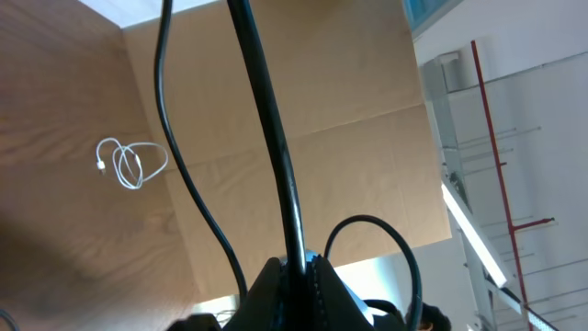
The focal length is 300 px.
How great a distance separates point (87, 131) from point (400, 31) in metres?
0.804

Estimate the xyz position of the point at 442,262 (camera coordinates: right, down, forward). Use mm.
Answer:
(1813, 1190, 3678)

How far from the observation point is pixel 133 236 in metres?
0.647

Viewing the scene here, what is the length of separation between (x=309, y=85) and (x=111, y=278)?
64.8 cm

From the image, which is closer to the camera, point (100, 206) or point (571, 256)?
point (100, 206)

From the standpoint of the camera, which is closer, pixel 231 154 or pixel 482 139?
pixel 231 154

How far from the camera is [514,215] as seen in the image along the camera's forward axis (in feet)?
10.388

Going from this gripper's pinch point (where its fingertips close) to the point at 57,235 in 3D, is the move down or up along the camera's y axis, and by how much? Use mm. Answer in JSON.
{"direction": "down", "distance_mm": 73}

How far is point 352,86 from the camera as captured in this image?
2.768 feet

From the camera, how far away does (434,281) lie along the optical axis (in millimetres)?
3695

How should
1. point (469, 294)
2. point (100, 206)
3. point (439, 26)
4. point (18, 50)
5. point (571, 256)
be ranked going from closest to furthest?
point (18, 50)
point (100, 206)
point (439, 26)
point (571, 256)
point (469, 294)

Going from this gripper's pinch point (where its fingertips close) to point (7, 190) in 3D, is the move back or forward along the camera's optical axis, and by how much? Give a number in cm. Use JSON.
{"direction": "forward", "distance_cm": 30.2}

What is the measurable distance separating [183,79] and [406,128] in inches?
25.63

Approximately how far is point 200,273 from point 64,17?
27.93 inches

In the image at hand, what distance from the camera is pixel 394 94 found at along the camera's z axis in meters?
0.846

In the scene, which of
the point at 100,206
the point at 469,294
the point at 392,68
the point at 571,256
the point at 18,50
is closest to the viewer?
the point at 18,50

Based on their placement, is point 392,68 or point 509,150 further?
point 509,150

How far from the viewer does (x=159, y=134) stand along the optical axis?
858 mm

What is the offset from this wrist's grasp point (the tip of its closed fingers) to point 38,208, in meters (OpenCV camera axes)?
(-0.380, 0.028, 0.341)

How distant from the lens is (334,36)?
0.830m

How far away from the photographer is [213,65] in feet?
2.754

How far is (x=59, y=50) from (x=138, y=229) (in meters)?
0.392

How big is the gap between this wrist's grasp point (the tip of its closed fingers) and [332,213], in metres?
0.801

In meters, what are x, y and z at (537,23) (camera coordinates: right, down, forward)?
(2.060, -1.222, 2.526)

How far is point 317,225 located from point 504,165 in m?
3.133

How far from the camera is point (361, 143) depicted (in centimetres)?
86.0

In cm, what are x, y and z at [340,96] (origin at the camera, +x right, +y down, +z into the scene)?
(12.5, -19.9, 84.7)
